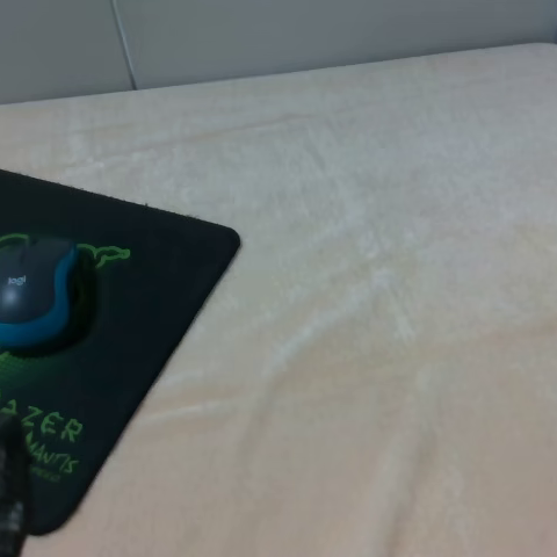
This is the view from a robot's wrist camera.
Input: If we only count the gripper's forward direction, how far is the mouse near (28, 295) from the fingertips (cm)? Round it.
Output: 32 centimeters.
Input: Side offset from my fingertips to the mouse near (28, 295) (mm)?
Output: Left: 159 millimeters.
